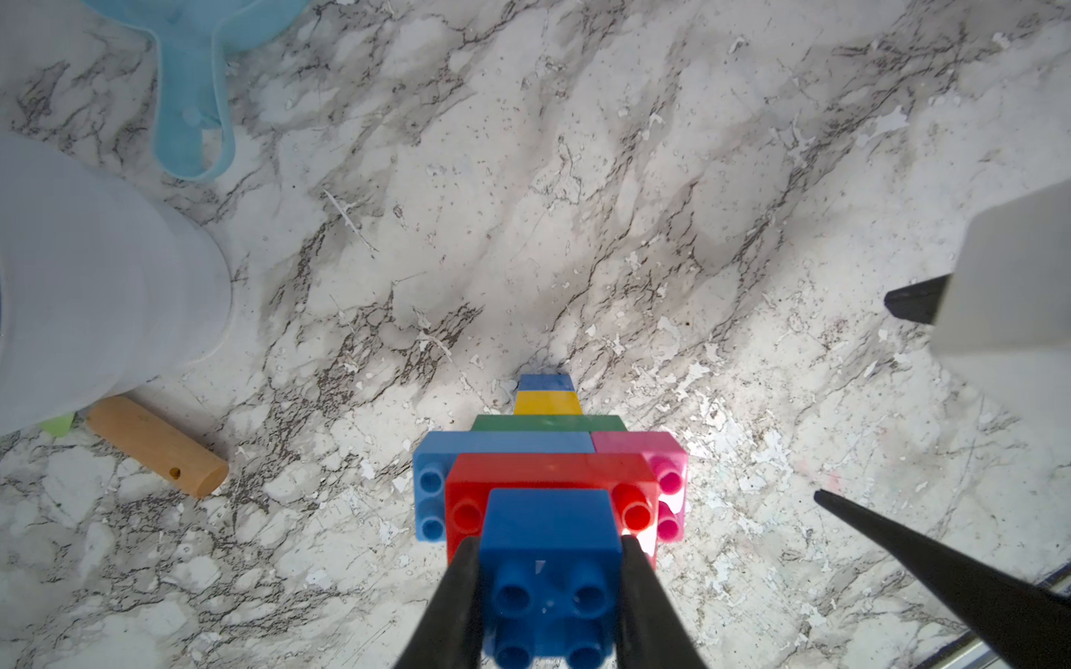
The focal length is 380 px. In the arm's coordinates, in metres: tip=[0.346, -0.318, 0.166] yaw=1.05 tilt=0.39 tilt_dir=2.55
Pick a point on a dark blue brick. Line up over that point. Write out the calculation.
Dark blue brick: at (550, 585)
Going straight down, the gripper lands at: (540, 553)
Offset right in the image ~ 0.001 m
Offset up in the image ~ 0.008 m (measured in the arm's xy plane; from this camera angle, the point appears below the landing spot)
Image right, in the arm's axes = (cos(yaw), sin(yaw)) = (cos(1.05), sin(1.05)) = (0.498, 0.867)
Image up, in the arm's axes = (-sin(yaw), cos(yaw)) = (-0.867, 0.498)
Move = offset right * image right + offset up * image up = 0.001 * (0.498, 0.867) + 0.008 * (-0.867, 0.498) = (-0.006, 0.005) m
Goal = tip + move = (0.346, -0.318) + (-0.006, 0.005) = (0.340, -0.313) m
Length of the move = sqrt((-0.006)**2 + 0.005**2) = 0.008 m
Lined up to begin with (within 0.02 m)? 0.008 < 0.02, so yes
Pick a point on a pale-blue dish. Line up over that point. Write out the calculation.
Pale-blue dish: at (191, 87)
Going straight down, the gripper lands at: (540, 553)
Offset right in the image ~ -0.178 m
Offset up in the image ~ 0.167 m
Image right, in the arm's axes = (cos(yaw), sin(yaw)) = (cos(1.05), sin(1.05)) = (0.498, 0.867)
Image up, in the arm's axes = (-sin(yaw), cos(yaw)) = (-0.867, 0.498)
Move = offset right * image right + offset up * image up = -0.178 * (0.498, 0.867) + 0.167 * (-0.867, 0.498) = (-0.233, -0.071) m
Goal = tip + move = (0.346, -0.318) + (-0.233, -0.071) = (0.113, -0.389) m
Length of the move = sqrt((-0.233)**2 + (-0.071)**2) = 0.244 m
Lined up to begin with (within 0.02 m)? 0.244 >= 0.02, so no
